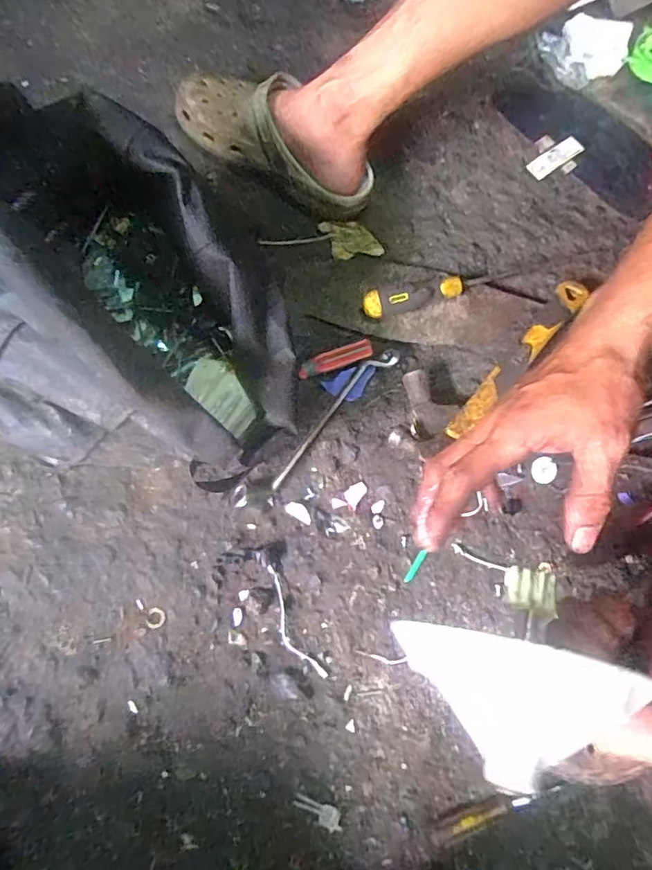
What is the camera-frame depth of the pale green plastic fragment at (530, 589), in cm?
29.1
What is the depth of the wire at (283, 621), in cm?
50.4
